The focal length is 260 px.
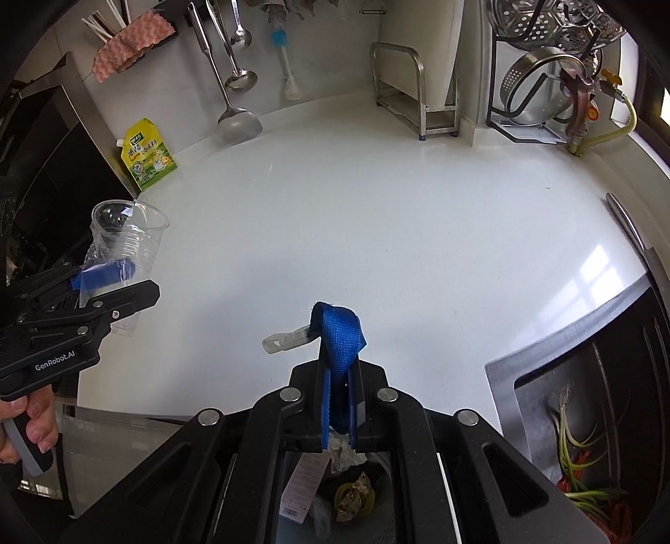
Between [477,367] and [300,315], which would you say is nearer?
[477,367]

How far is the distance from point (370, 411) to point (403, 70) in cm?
49.2

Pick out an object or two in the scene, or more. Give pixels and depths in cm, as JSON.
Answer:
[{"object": "small white plastic clip", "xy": [287, 339], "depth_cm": 12.4}, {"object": "trash bin", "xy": [335, 494], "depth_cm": 35.4}]

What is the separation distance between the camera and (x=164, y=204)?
0.430m

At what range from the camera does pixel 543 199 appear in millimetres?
273

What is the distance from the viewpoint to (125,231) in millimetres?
138

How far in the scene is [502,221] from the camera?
0.263m

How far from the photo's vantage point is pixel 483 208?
0.279m

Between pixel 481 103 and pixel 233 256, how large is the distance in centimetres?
45.1

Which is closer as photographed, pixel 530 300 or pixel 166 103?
pixel 530 300

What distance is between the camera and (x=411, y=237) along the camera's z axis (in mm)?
272

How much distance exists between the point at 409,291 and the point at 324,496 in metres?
0.418

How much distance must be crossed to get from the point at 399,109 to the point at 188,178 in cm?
47.5

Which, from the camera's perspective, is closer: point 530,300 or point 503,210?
point 530,300

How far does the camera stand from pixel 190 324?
0.263 metres

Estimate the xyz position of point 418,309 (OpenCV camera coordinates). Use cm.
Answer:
(7.6, 2.2, 22.8)

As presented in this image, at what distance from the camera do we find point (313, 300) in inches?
9.94

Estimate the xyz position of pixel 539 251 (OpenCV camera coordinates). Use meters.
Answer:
(0.241, -0.040, 0.233)
